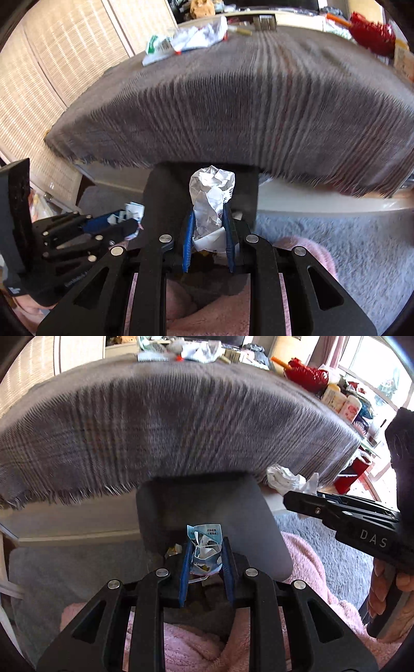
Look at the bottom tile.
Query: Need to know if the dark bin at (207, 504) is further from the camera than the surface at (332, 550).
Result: No
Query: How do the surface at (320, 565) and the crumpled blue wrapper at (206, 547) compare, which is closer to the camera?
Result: The crumpled blue wrapper at (206, 547)
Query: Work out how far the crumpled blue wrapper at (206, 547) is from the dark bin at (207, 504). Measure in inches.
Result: 4.4 inches
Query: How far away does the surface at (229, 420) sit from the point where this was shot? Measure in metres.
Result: 0.151 metres
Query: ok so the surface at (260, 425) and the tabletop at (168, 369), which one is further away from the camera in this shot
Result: The surface at (260, 425)
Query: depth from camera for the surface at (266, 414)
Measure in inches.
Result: 6.0 inches
